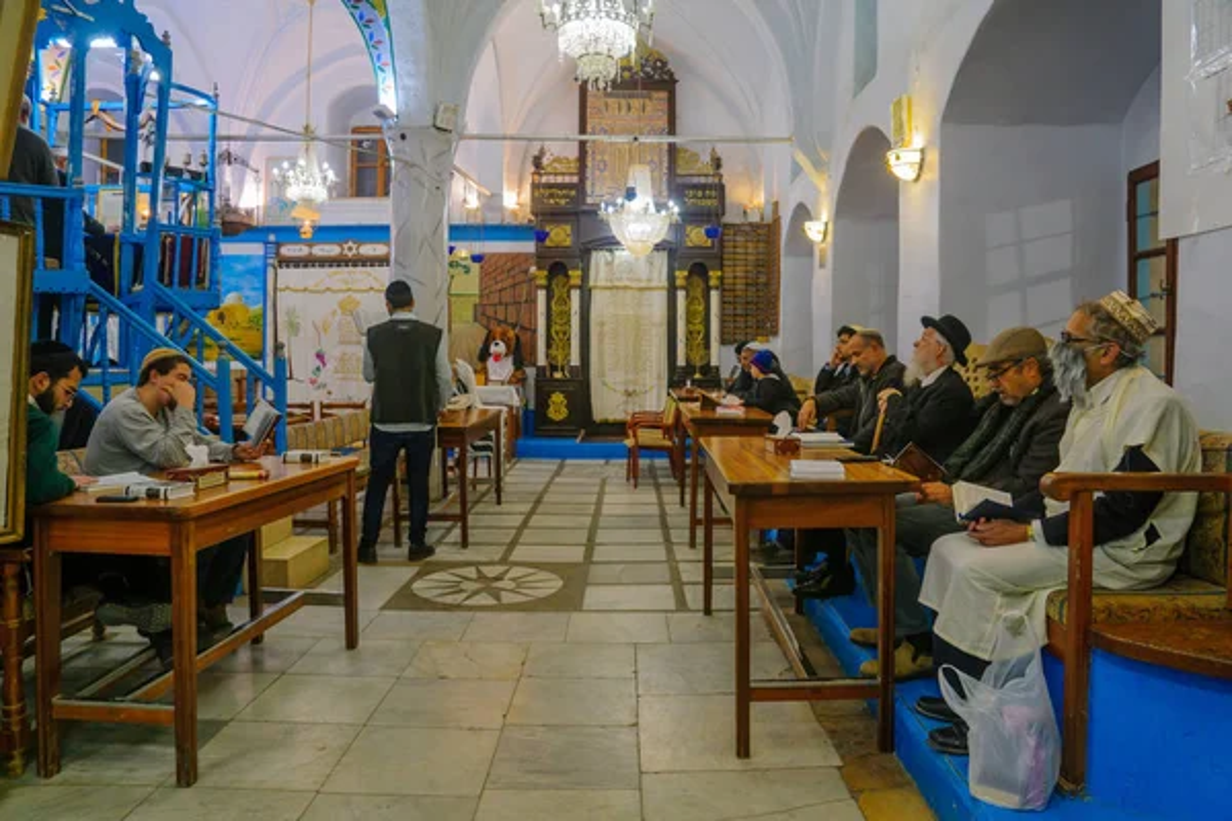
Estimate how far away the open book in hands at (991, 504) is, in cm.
254.9
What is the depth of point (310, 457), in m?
3.470
